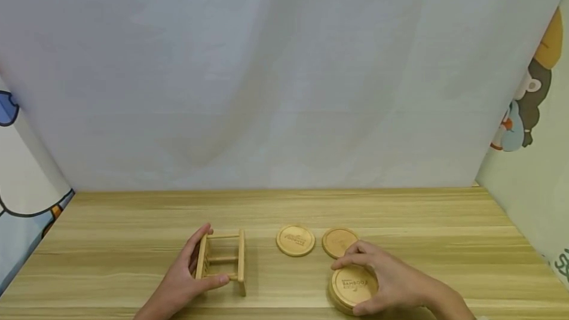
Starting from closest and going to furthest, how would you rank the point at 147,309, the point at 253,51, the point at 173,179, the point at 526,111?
the point at 147,309 → the point at 253,51 → the point at 526,111 → the point at 173,179

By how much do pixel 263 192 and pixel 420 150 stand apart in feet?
1.247

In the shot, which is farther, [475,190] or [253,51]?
[475,190]

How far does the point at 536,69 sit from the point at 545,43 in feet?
0.162

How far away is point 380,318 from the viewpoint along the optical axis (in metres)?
0.522

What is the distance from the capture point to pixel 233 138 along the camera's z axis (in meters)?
0.676

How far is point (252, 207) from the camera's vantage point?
713 millimetres

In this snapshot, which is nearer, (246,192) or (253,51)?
(253,51)

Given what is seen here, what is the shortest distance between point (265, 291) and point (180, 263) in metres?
0.161

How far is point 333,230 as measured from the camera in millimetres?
657

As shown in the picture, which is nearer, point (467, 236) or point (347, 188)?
point (467, 236)

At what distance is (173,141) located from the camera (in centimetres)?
67.7

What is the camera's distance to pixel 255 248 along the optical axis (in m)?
0.628

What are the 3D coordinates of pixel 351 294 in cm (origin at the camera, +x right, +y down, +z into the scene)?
(10.7, 24.0, 51.7)

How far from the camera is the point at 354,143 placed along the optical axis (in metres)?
0.698

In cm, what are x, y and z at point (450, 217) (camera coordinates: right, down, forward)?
(35.5, 13.5, 68.8)

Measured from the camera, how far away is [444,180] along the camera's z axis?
0.764 meters

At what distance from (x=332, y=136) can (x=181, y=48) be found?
0.370 metres

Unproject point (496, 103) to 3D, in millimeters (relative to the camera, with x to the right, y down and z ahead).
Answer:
(433, -130, 648)

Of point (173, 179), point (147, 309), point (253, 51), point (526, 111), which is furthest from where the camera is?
point (173, 179)

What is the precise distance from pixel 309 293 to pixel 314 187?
0.922ft

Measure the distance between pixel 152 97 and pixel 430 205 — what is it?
662 mm

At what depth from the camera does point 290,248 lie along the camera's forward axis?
2.032 feet
